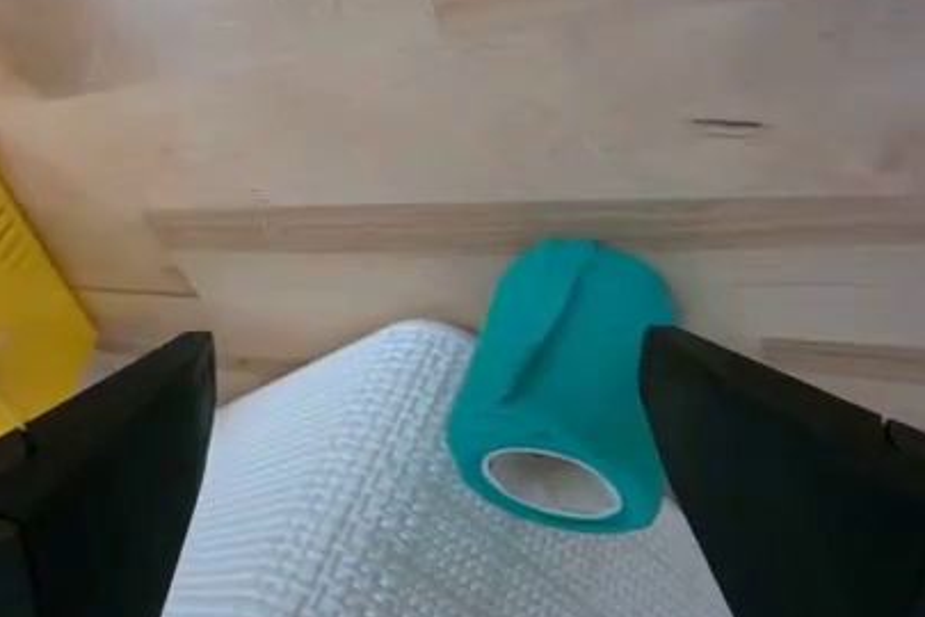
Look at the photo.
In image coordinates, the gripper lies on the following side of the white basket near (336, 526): right.
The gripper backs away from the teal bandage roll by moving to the left.
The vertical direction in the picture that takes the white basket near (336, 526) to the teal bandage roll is up.
